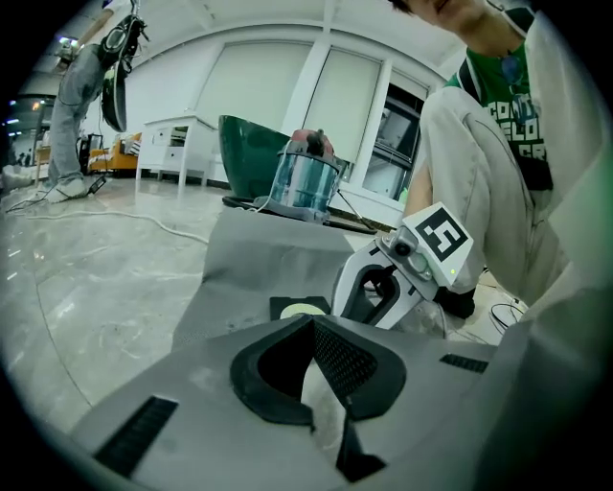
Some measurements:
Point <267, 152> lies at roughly 94.0 centimeters from the camera.
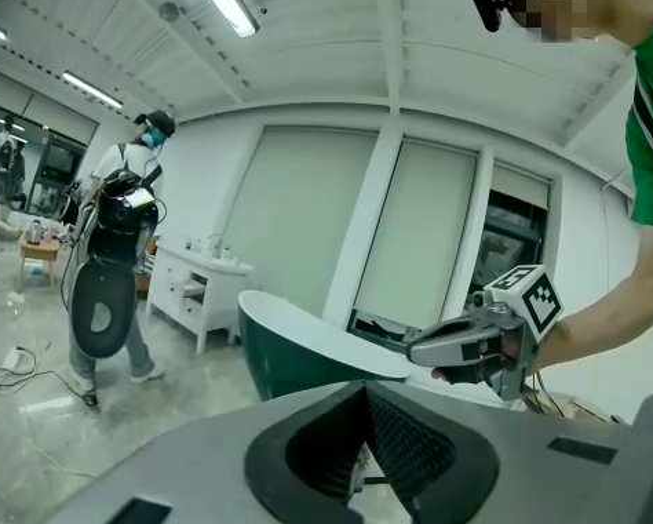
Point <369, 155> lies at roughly 202.9 centimeters from the camera.
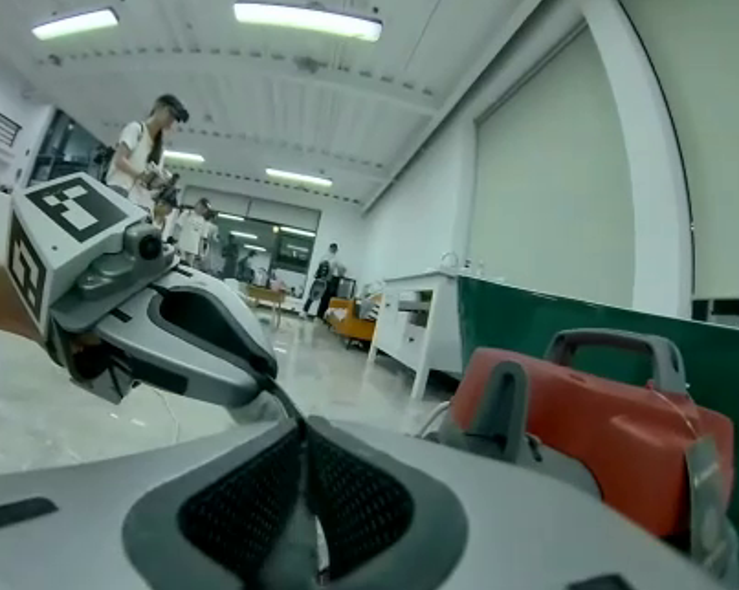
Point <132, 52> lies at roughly 181.3 centimeters from the camera.
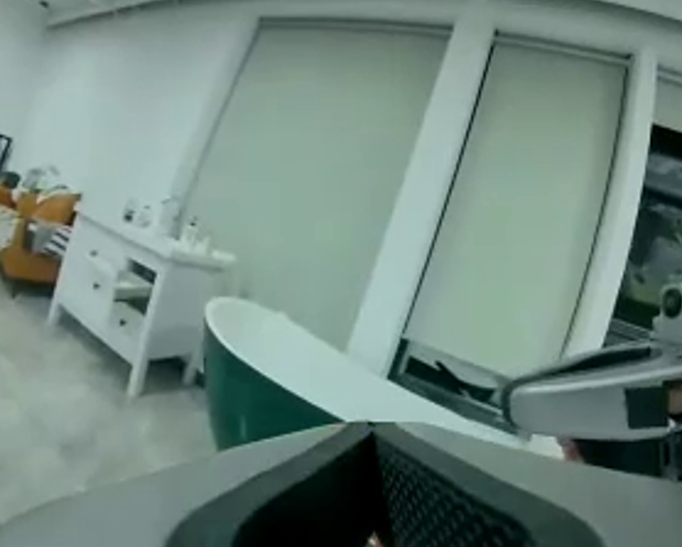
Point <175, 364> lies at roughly 231.3 centimeters from the camera.
